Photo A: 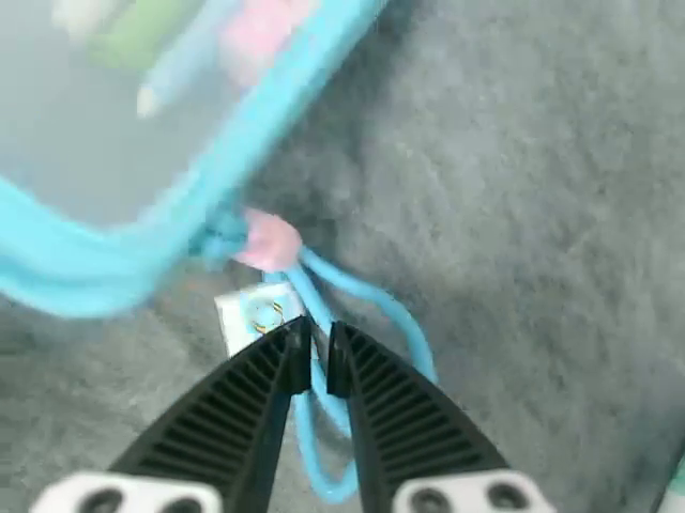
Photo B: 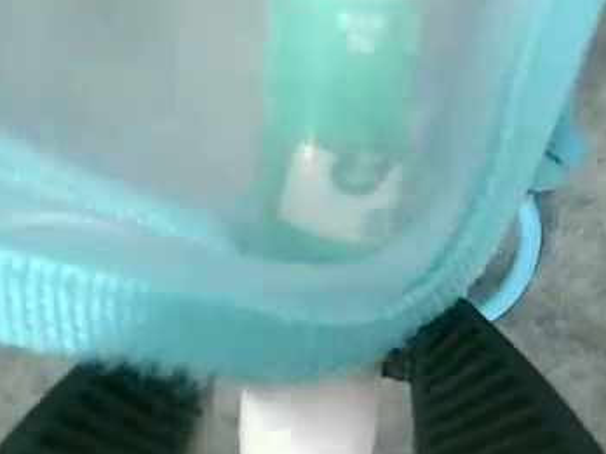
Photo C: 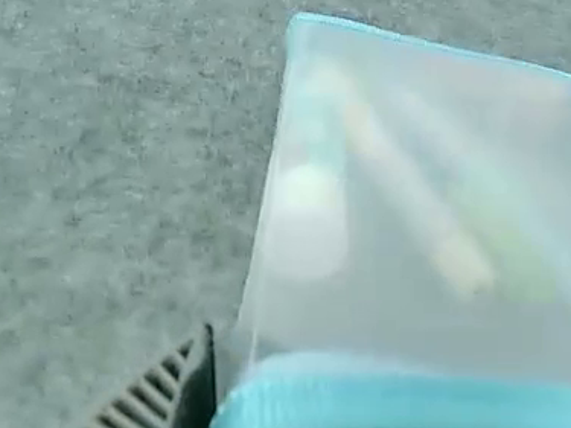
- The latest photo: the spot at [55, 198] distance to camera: 8.8 in
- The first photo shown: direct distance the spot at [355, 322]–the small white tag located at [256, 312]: 1.4 in
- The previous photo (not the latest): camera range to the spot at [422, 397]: 4.0 in
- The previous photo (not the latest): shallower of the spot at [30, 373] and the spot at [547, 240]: the spot at [547, 240]
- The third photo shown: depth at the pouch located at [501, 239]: 8.0 in
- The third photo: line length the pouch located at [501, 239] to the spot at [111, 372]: 4.7 in
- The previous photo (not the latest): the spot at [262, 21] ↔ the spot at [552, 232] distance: 3.8 in
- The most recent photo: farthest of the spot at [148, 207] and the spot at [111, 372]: the spot at [148, 207]
